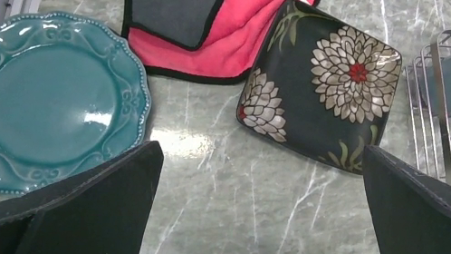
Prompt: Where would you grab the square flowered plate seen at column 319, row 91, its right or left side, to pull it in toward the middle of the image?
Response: left

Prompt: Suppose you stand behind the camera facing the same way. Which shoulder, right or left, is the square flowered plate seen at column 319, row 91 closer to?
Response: right

